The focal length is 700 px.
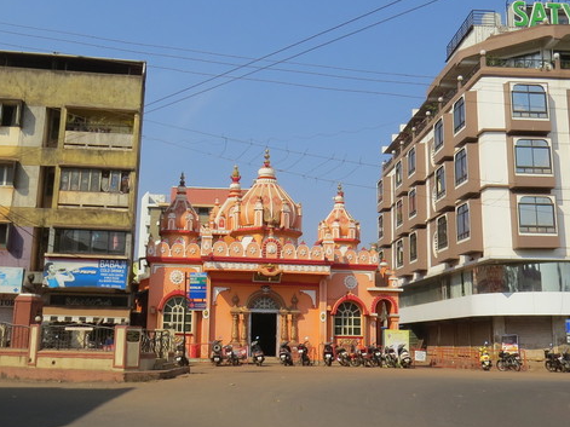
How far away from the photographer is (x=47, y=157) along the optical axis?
33.3 meters

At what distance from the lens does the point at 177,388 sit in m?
17.6

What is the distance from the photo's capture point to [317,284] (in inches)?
1396

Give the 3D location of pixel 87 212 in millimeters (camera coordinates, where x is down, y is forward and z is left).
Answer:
(-61, 32985, 9378)

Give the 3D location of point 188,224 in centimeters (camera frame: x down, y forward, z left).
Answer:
(60, 3849, 536)

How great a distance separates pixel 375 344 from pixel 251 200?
1015 centimetres

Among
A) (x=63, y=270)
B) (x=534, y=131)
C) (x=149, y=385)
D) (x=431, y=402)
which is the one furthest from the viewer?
(x=534, y=131)

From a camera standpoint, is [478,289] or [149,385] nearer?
[149,385]

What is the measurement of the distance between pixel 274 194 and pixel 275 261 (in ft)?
16.4

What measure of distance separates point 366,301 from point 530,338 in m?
9.14

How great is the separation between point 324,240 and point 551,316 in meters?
12.8

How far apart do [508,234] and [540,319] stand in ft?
15.8

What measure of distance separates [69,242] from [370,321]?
15500mm

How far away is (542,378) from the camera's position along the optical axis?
27011 mm

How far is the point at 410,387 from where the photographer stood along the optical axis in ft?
64.3

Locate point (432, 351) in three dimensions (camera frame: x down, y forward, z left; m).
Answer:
(7.59, 38.88, -8.13)

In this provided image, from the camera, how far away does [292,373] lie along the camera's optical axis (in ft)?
83.7

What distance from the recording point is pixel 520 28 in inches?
1623

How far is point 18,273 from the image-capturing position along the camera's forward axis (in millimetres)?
31818

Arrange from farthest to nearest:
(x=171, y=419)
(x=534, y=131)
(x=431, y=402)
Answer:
(x=534, y=131) > (x=431, y=402) > (x=171, y=419)

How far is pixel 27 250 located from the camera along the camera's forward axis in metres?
32.5

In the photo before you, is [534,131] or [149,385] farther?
[534,131]

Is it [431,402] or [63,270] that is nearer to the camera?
[431,402]
